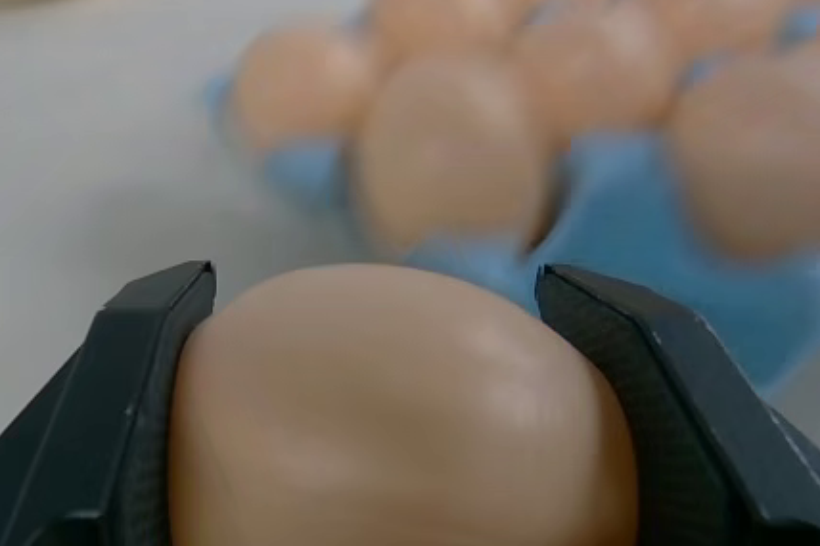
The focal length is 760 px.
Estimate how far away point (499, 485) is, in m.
0.065
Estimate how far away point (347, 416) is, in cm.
6.8
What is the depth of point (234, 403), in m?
0.071
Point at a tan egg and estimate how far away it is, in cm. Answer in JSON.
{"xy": [403, 460], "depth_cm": 6.6}
